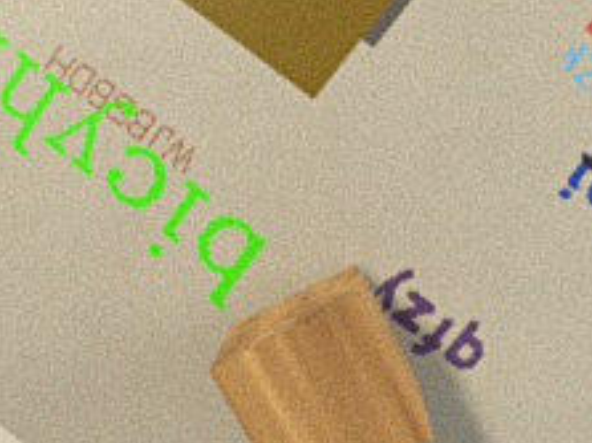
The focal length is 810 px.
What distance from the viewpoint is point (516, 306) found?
16.2cm

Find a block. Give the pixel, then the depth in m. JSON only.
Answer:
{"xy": [322, 385], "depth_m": 0.137}

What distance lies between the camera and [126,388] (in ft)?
0.557

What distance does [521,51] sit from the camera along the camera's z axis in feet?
0.509

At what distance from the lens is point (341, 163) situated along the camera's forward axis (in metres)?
0.160

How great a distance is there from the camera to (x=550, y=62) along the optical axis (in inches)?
6.10
